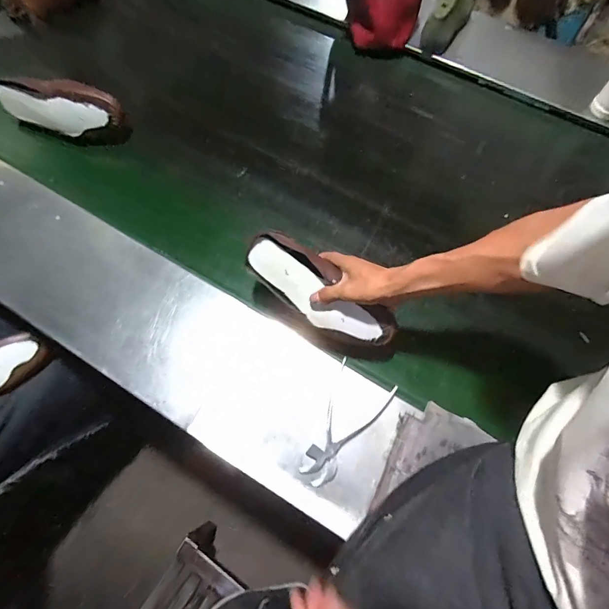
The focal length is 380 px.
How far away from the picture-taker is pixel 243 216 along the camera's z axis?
2.458ft

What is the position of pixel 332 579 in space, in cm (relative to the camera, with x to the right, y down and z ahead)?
(3.3, 32.4, 43.5)

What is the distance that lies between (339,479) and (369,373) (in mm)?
177

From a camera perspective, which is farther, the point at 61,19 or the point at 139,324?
the point at 61,19

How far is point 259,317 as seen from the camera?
65.6 cm

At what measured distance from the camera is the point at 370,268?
0.554 m

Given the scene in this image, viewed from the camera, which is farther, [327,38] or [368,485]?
[327,38]

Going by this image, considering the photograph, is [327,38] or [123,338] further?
[327,38]

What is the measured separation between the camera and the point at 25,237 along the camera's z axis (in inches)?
28.98

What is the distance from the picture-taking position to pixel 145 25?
1.099 meters

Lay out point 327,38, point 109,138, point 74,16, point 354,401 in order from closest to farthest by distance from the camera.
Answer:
point 354,401
point 109,138
point 327,38
point 74,16

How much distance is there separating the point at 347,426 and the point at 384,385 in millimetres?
95

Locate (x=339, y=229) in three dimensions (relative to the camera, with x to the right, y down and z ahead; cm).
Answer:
(7.0, -14.7, 75.8)

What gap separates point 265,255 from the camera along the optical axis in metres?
0.605

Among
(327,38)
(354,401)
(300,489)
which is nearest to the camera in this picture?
(300,489)

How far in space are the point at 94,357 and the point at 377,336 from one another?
0.459 meters

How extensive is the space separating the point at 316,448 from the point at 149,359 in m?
0.308

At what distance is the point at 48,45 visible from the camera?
110.6cm

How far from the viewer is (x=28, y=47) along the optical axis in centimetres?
110.1

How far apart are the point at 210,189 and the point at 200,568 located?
2.893ft

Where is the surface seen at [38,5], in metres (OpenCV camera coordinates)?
(-0.693, -0.778, 1.025)

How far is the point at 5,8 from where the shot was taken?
1022mm

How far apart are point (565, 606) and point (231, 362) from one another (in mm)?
497
